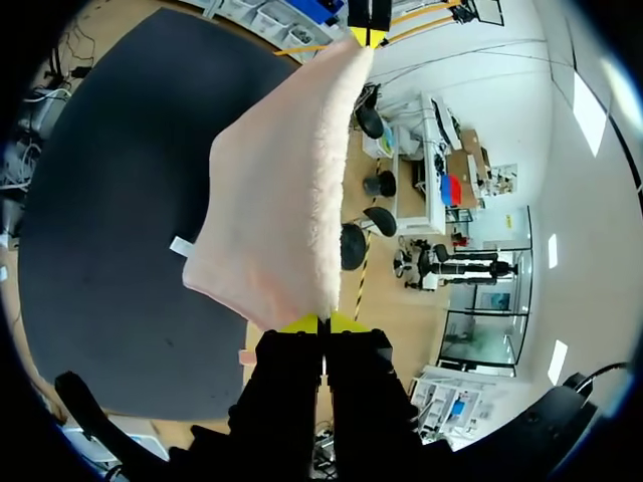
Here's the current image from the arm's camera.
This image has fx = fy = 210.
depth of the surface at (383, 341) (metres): 0.08
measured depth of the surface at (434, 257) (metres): 2.64
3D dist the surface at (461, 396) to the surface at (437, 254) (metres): 2.48
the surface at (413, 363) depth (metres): 2.81
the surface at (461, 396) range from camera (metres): 2.13
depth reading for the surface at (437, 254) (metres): 2.25
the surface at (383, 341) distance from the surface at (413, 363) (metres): 3.65
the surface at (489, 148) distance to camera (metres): 2.24
